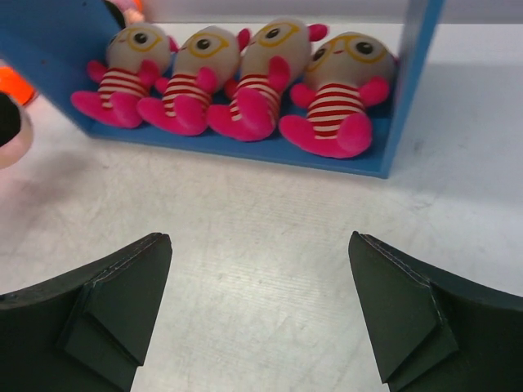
How far forward is the plush toy at 351,71, measured from the fingertips along where the gripper points? I need it in m. -> 0.293 m
Please report the distance between the fingertips and the peach-headed toy at 207,59. I need it in m. -> 0.381 m
The doll at 15,122: left or right of the hand? -> left
left or right for the plush toy at 351,71 -> right
What's the along-axis gap between the gripper tips and the doll at 15,122? I need it in m. -> 0.255 m
